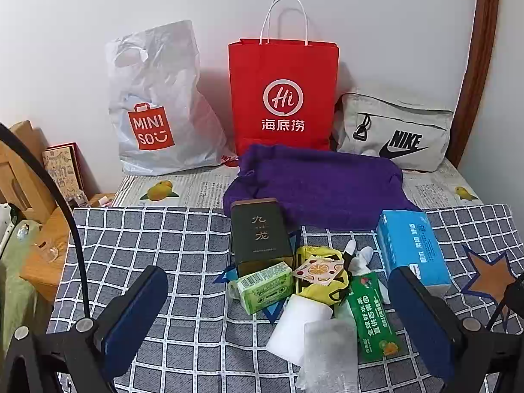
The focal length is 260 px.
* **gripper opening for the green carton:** 3 inches
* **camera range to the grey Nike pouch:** 23 inches
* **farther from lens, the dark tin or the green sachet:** the dark tin
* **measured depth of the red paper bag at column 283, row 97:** 21 inches
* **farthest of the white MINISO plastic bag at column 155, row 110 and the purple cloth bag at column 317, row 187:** the purple cloth bag
